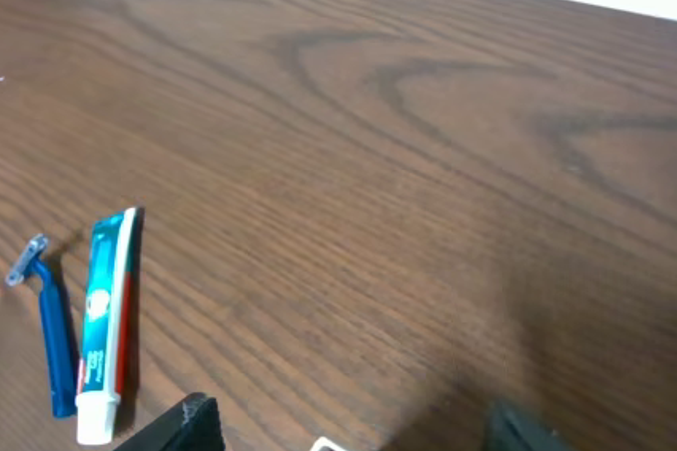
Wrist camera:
### The toothpaste tube width?
2.4 centimeters

### What distance separates the blue razor from the camera?
32.4 centimeters

